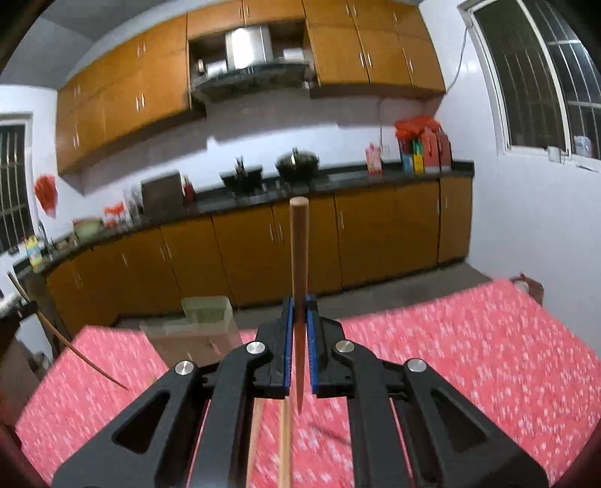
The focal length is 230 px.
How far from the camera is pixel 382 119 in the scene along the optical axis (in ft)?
5.764

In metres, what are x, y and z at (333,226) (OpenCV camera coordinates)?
(0.210, -0.109, 1.440)

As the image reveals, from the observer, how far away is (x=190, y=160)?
5.672 ft

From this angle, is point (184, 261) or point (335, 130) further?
point (335, 130)

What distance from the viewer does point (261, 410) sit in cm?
27.1

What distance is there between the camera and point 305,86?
1.622 metres

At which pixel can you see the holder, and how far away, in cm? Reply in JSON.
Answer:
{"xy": [195, 330], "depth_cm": 25.3}

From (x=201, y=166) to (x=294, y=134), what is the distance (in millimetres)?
816

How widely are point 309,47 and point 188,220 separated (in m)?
1.529

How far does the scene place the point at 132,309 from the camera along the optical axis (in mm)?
1512

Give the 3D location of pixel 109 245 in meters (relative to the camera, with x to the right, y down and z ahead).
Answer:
(-1.446, 0.013, 1.316)

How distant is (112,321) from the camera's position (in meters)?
1.405

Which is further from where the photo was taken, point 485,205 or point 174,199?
point 174,199

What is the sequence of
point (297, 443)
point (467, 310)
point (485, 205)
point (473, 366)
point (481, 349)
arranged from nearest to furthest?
point (297, 443), point (473, 366), point (481, 349), point (467, 310), point (485, 205)

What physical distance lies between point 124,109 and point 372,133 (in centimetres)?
209.5

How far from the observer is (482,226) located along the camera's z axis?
1410 mm

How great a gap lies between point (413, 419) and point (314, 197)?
1.363 metres

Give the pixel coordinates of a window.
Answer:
(545, 83)

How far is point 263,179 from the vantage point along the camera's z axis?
72.32 inches
